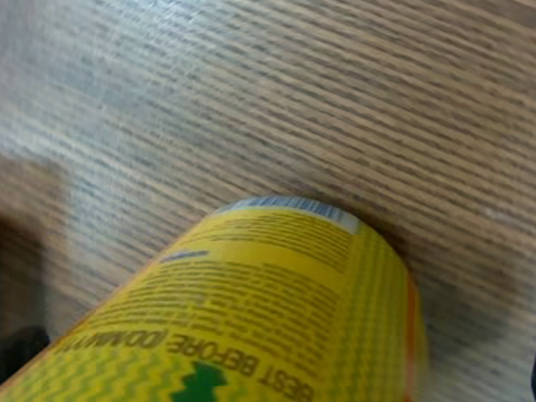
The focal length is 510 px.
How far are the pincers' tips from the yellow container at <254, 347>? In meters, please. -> Approx. 0.037 m
